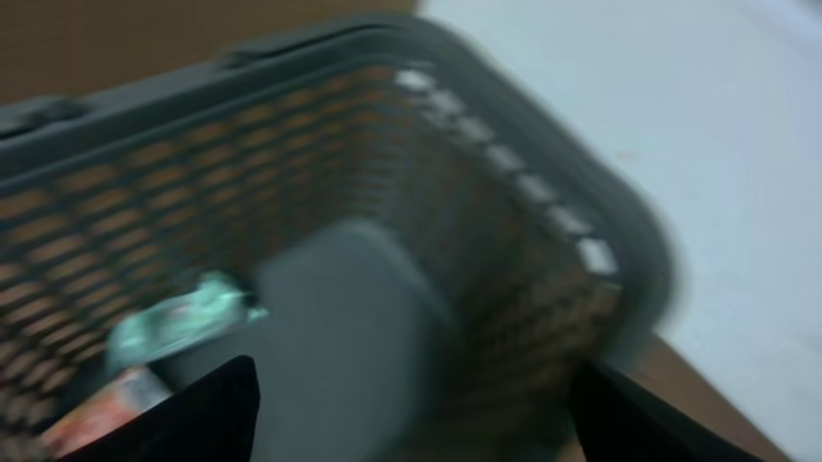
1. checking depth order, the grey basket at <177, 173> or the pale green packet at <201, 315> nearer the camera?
the grey basket
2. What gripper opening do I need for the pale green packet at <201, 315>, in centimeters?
about 4.9 cm
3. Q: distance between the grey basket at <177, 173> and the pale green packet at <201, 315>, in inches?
about 5.7 in
